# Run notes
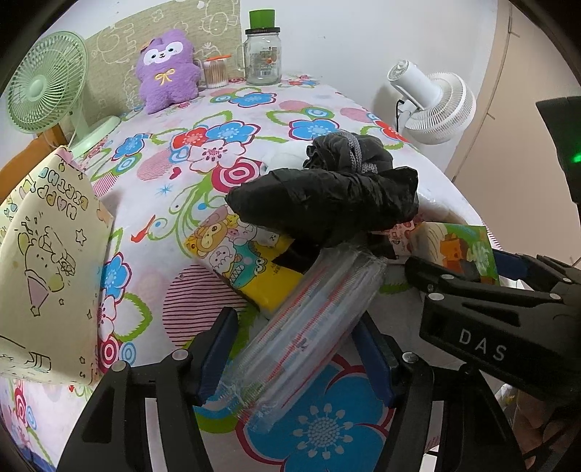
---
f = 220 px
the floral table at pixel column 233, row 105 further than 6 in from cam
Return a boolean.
True
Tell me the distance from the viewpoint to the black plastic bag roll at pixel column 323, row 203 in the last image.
3.9 in
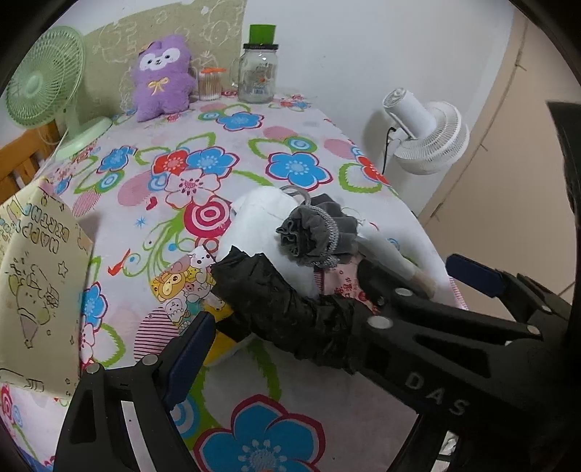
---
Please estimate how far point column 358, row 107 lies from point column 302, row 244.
27.5 in
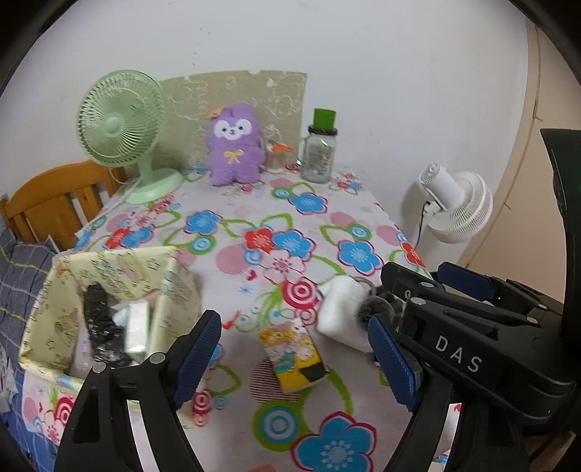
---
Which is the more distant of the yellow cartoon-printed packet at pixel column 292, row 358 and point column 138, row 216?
Point column 138, row 216
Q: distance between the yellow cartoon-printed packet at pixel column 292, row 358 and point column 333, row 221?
11.2 in
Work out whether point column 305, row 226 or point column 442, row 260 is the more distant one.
Point column 442, row 260
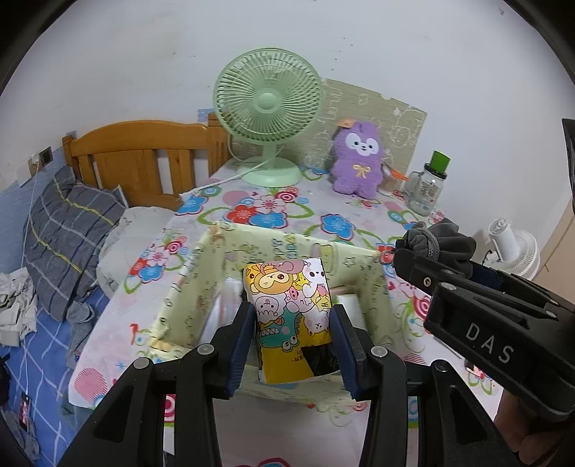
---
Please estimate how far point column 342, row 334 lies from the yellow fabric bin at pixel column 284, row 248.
6.4 in
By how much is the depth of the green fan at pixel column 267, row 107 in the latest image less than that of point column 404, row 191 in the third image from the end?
27.6 in
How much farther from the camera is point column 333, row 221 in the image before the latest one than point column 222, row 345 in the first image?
13.2 in
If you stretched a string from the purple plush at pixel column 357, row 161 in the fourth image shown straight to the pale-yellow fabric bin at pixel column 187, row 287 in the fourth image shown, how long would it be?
19.3 in
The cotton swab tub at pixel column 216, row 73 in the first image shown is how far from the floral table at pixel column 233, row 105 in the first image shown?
7.4 in
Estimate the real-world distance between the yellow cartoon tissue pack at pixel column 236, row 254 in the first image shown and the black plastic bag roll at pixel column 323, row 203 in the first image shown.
2.1 in
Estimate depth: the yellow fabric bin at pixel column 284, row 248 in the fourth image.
9.7 in
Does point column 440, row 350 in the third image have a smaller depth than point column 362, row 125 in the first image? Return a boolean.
True
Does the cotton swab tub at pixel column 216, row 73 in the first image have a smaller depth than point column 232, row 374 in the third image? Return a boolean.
False
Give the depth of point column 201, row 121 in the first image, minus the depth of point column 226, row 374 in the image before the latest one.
2.7 in
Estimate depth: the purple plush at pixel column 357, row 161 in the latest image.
19.9 in
